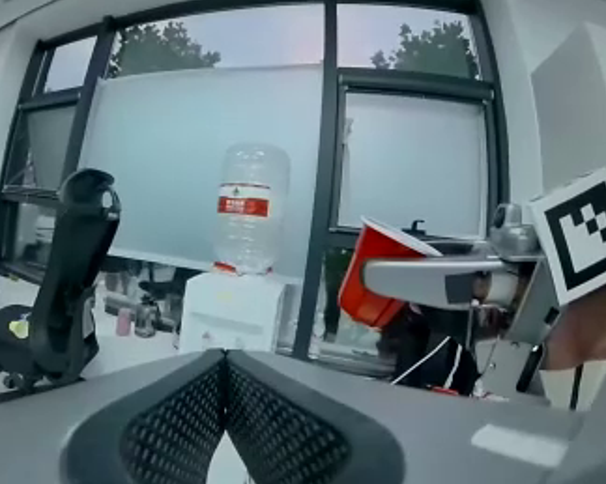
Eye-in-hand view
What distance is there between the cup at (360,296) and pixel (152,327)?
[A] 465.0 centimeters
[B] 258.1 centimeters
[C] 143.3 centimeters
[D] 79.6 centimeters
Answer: C
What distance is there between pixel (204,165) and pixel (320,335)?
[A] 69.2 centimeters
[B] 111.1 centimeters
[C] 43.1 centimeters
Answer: B
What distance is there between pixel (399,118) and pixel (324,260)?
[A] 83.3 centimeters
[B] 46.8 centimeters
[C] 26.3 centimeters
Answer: A
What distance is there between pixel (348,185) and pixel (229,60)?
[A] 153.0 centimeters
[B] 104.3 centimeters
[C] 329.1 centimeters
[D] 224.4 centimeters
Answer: B
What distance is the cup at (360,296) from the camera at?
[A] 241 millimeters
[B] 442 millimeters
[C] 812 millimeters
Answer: A
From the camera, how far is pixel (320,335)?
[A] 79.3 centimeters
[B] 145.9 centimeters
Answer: B
